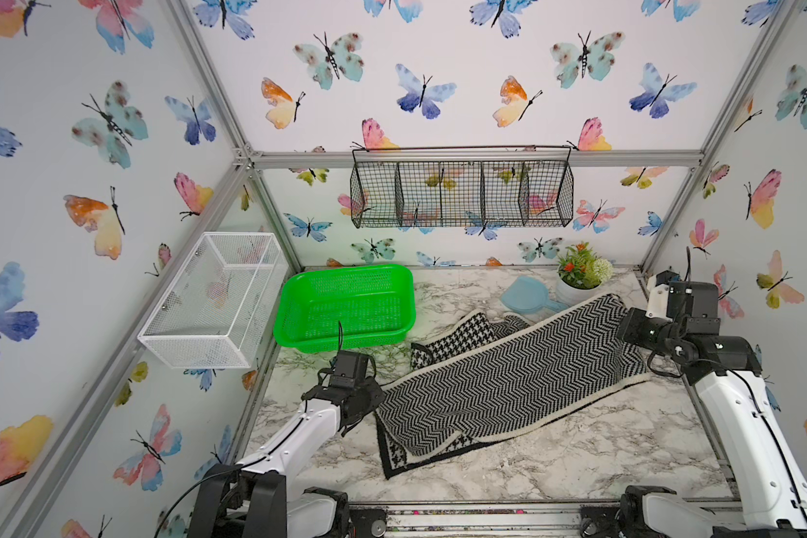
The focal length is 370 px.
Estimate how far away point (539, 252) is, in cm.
123.5
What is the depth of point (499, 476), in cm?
82.2
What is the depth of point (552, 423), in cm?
87.0
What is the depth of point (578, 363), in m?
0.824
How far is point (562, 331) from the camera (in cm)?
87.2
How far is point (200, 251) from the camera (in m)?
0.736
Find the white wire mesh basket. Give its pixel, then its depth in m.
(222, 293), 0.779 m
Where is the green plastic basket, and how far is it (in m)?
(323, 309), 1.123 m
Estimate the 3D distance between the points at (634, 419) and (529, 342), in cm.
32.1
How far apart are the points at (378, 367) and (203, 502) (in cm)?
58.4
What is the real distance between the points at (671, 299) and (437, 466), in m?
0.598
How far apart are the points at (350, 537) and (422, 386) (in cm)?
34.2
